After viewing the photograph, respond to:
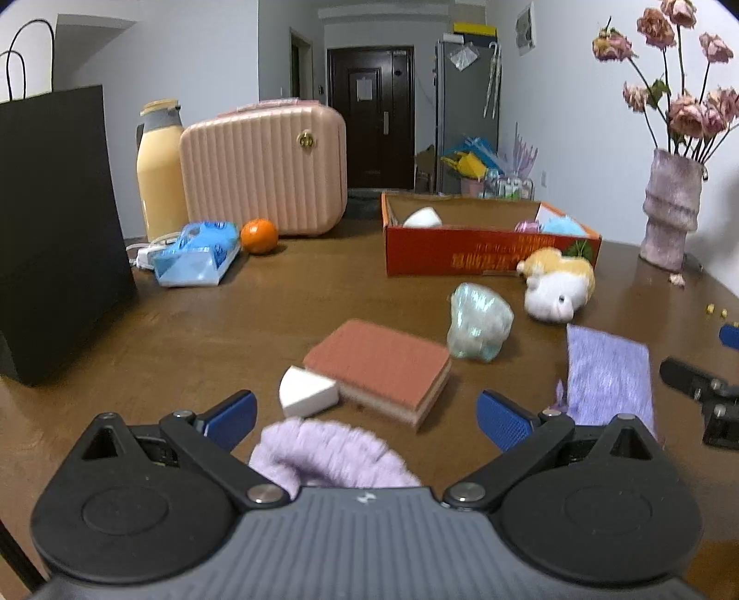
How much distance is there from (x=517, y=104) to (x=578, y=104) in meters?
1.040

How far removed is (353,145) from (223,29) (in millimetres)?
2720

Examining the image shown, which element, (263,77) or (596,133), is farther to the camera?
(263,77)

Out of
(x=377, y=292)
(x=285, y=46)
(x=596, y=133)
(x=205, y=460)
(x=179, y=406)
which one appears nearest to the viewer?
(x=205, y=460)

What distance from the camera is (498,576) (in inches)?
1.47

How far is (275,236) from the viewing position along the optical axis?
0.553 m

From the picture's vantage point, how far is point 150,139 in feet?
1.779

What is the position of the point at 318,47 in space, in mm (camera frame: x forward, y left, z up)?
(3552, 647, 3429)

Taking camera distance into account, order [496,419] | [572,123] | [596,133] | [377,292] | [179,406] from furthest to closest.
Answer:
1. [572,123]
2. [596,133]
3. [377,292]
4. [179,406]
5. [496,419]

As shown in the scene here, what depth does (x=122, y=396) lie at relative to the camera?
0.257 m

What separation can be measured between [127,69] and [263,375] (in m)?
3.757

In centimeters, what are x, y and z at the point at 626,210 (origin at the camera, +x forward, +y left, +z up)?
(94.0, -92.1, 34.9)

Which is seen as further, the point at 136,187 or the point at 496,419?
the point at 136,187

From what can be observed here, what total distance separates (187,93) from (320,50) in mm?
2293

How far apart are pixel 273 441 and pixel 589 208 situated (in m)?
1.539

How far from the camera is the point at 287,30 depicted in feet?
8.278

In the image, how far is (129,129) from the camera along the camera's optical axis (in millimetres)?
2439

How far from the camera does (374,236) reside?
615 millimetres

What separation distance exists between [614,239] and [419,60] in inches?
162.51

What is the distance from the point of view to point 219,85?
224.4 centimetres

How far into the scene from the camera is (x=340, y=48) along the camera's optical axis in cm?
376.8

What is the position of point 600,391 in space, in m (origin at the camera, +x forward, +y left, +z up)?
(0.208, -0.173, -0.062)

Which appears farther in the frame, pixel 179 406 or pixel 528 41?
pixel 528 41
